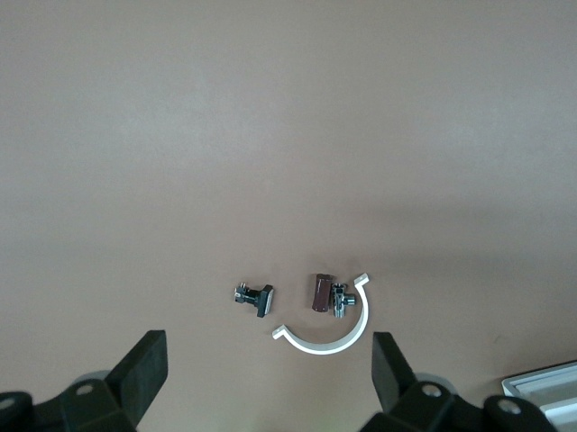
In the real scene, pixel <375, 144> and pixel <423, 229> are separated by 167 mm, point to point.
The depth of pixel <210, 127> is 583 mm.
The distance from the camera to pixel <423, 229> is 598 mm.
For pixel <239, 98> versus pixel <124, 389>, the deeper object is pixel <239, 98>.
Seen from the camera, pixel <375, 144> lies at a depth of 578 mm.
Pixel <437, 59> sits 552 mm from the camera.
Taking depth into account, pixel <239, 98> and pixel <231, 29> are 108 mm apart.
